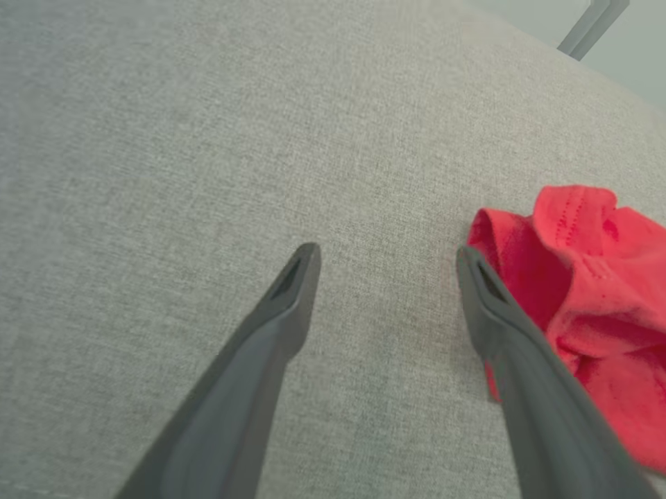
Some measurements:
* **viewer distance to point (412, 457):** 12.8 cm
* **further back: point (123, 427) or point (494, 226):** point (494, 226)
* **point (291, 330) range from camera:** 8.2 cm
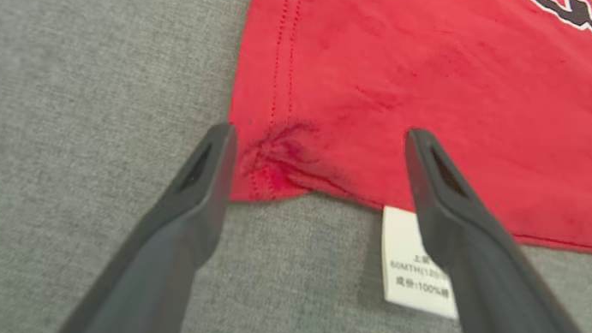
* **viewer distance to point (544, 159):** 16.7 cm
* **further back: point (371, 290) or point (575, 159):** point (575, 159)
* **point (501, 11) range from camera:** 19.1 cm
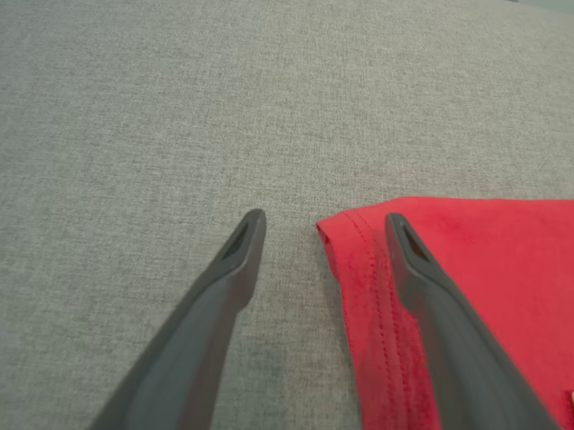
* **viewer distance to point (92, 197):** 13.4 cm
* **further back: point (405, 51) or point (81, 303):** point (405, 51)
* **point (32, 394) range from camera:** 10.7 cm
